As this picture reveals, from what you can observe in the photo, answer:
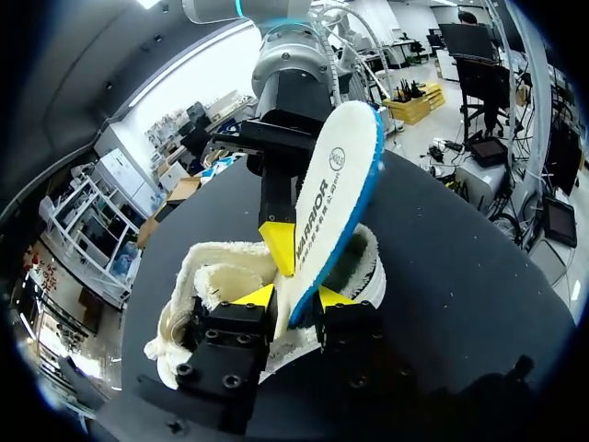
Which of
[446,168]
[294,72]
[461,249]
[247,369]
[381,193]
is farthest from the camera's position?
[446,168]

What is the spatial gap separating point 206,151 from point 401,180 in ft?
4.87

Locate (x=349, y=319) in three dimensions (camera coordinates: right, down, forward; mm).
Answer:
(23, 45, 74)

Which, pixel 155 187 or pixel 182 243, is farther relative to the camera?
pixel 155 187

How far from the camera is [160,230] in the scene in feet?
1.75

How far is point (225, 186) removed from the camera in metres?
0.46

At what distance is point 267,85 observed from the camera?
15.5cm

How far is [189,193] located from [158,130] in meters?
3.93

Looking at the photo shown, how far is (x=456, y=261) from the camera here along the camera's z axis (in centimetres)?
12.3

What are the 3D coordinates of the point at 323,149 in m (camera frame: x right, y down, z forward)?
(0.015, -0.036, 0.102)

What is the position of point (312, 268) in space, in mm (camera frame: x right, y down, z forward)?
(8, 27, 96)

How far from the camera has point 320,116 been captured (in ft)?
0.48

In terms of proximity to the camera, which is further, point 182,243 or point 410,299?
point 182,243

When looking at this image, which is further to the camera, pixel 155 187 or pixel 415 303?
pixel 155 187

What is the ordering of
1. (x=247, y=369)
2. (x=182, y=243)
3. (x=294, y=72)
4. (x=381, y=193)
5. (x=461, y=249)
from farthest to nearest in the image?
(x=182, y=243) → (x=381, y=193) → (x=294, y=72) → (x=461, y=249) → (x=247, y=369)

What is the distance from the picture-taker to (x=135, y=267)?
2045mm

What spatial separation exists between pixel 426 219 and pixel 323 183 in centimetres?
13.7

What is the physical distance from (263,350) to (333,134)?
0.355 ft

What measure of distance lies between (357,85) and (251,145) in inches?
72.41

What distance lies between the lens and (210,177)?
1.23 m

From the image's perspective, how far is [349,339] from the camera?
67mm

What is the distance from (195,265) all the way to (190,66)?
16.478 feet

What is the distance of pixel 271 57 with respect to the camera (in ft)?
0.50
